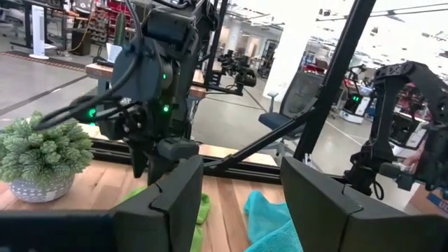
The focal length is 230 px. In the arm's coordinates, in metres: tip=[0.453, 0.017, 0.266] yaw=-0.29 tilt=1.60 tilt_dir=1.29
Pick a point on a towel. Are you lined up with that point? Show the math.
Towel: pixel (271, 232)
Spot straight below the gripper: below the picture
Gap right in the picture: about 0.137 m
Gap up in the picture: about 0.253 m
Picture right, in the arm's axes = (cos(yaw), sin(yaw)) = (cos(-0.29), sin(-0.29)) = (0.958, -0.286)
Picture up, in the arm's axes = (-sin(yaw), cos(yaw)) = (0.286, 0.958)
Move = gap right * picture right + gap up * picture up = 0.137 * (0.958, -0.286) + 0.253 * (0.286, 0.958) = (0.204, 0.203) m
Target = tip + move = (0.453, 0.017) + (0.204, 0.203) = (0.657, 0.220) m
Length of the move = sqrt(0.204^2 + 0.203^2) = 0.288 m
Lined up (within 0.02 m)? 0.288 >= 0.02, so no
